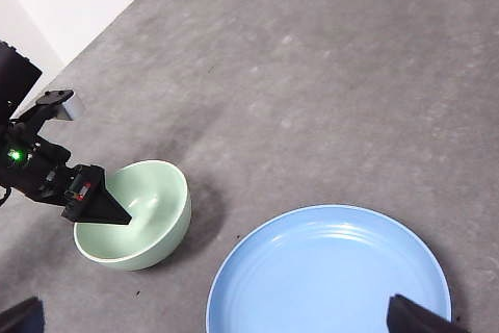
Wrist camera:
(1) Are my finger tips less than 30 centimetres off from the green bowl located at (150,188)? Answer yes or no.
Solution: No.
